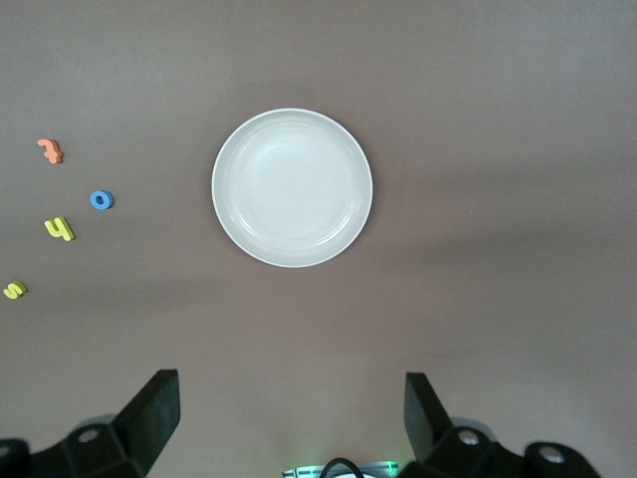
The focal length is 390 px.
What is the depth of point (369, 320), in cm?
55.8
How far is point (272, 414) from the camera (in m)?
0.618
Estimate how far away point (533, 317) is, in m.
0.554
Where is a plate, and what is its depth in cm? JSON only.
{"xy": [293, 174], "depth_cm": 48.6}
